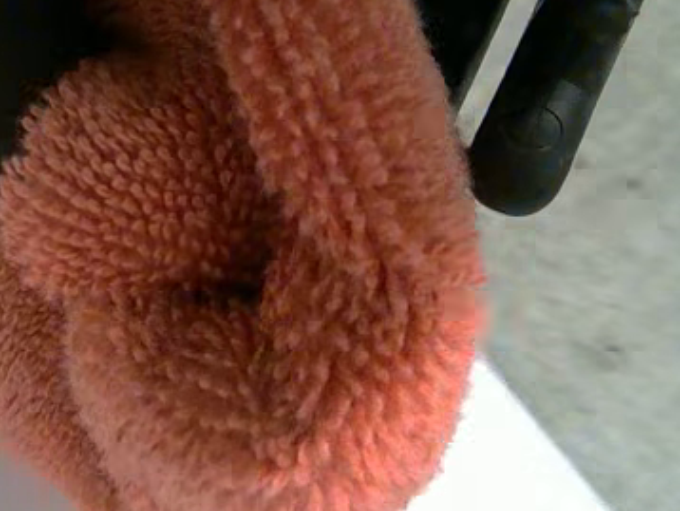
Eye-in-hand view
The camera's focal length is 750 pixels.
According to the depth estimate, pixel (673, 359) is 53.6 cm from the camera.
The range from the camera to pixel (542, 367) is 57.3 cm.
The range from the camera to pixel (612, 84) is 55.9 cm.
